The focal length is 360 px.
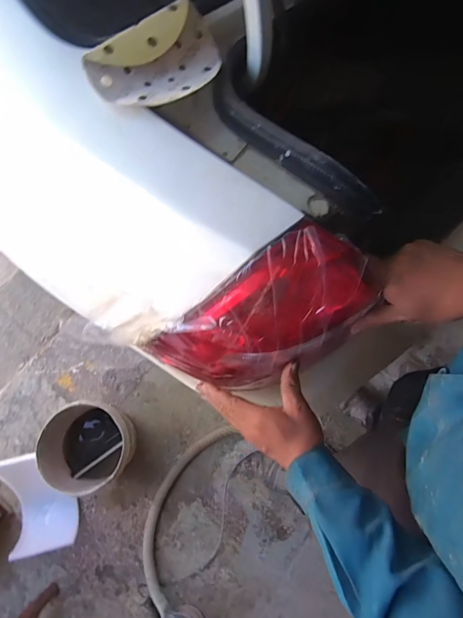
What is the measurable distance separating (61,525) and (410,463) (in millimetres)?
1189

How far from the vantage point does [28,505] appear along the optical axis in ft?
3.88

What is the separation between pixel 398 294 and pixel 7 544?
1539 millimetres

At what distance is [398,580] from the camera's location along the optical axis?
13.06 inches

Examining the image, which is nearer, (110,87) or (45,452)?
(110,87)

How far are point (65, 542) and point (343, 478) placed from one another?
1083 mm

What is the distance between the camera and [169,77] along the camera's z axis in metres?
0.38

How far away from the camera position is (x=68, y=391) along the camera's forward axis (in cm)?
133.3

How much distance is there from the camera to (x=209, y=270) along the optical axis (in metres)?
0.37

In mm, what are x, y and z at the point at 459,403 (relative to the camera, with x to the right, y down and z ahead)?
(218, 91, 343)

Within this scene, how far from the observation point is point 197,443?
1.30 meters

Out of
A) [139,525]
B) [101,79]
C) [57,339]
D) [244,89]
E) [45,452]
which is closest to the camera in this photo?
[101,79]

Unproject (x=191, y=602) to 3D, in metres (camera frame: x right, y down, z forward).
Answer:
(-0.131, 0.951, 1.160)

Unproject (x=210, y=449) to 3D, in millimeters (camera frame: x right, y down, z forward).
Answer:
(-76, 509, 1298)

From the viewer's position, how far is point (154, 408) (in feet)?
4.39

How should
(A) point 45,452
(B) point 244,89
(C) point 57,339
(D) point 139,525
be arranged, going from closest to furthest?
(B) point 244,89 → (A) point 45,452 → (D) point 139,525 → (C) point 57,339

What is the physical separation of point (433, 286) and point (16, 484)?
4.529ft

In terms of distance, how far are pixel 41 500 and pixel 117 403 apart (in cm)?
38.7

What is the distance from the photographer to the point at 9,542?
1.25 metres

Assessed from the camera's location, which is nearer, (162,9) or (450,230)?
(162,9)

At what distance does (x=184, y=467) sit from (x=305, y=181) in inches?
45.91

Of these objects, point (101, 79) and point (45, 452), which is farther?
point (45, 452)

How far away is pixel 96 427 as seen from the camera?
3.992ft
